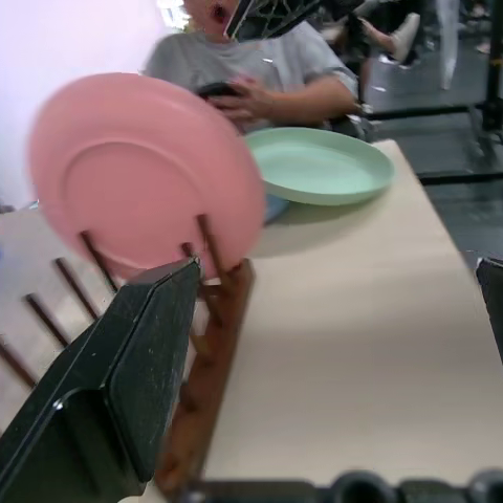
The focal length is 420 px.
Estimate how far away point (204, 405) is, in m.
0.270
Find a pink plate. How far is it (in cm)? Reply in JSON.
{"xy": [132, 156], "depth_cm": 29.8}
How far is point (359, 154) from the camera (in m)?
0.555
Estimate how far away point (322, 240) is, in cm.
43.1
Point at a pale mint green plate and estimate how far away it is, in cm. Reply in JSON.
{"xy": [311, 167], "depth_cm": 55.8}
